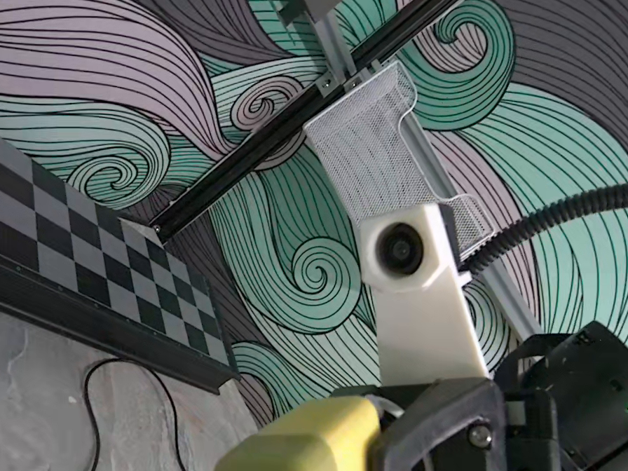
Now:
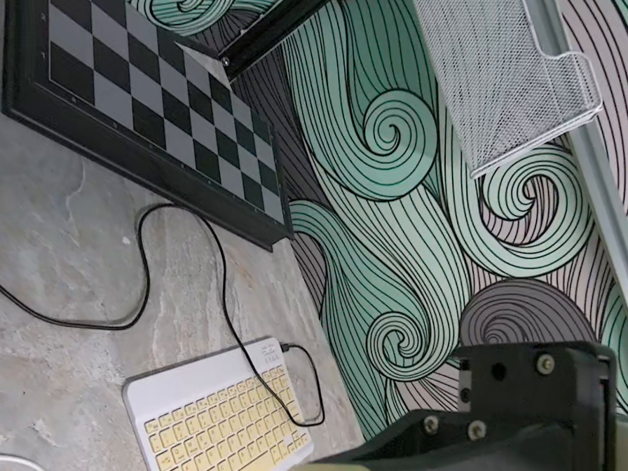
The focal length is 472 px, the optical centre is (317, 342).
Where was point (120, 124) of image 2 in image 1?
[65, 287]
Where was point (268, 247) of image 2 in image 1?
[215, 390]
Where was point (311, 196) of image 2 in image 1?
[250, 337]
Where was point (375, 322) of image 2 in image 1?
hidden
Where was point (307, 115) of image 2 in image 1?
[238, 266]
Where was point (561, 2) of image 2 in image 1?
[444, 161]
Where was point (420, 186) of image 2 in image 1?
[351, 316]
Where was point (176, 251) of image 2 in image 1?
[124, 404]
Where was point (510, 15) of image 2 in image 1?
[406, 174]
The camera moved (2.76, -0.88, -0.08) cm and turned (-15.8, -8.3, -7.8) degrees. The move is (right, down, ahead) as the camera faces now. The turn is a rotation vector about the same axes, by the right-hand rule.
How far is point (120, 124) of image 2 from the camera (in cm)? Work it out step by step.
In image 1: (65, 287)
Lens distortion: small, but non-square pixels can throw off triangulation
Estimated depth ≈ 44.0 cm
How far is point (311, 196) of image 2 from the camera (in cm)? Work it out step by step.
In image 1: (250, 337)
Lens distortion: small, but non-square pixels can throw off triangulation
Estimated depth ≈ 78.2 cm
